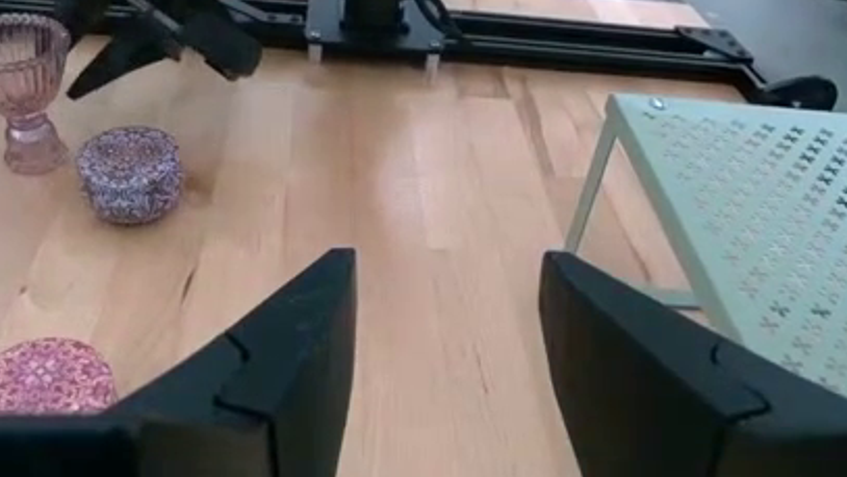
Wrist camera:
**Splitting the image down the middle, would the right piece hold less or more of the ribbed mauve holder located at (x=5, y=51) than the left piece? Format: JSON**
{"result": "less"}

**Suppose a toy car drives from the mauve patterned holder located at (x=130, y=167) straight to the photo's right side. Does it have to cross the middle of the photo? Format: JSON**
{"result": "yes"}

**Would the ribbed mauve holder located at (x=5, y=51) get closer to the centre if the camera's view shifted right? Format: JSON**
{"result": "no"}

**From which side should air be blown at the mauve patterned holder located at (x=130, y=167) to move it toward the photo's middle, right or left? Format: JSON**
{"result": "left"}

